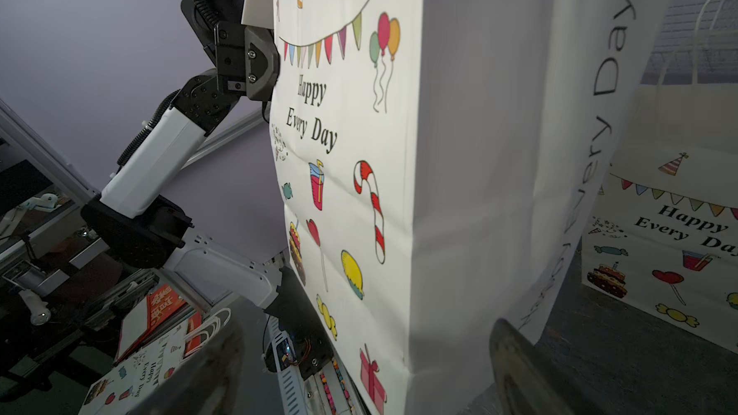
1. In this image, is the bag located at <463, 55> less than 200 millimeters from the tips of the fingers?
A. No
B. Yes
B. Yes
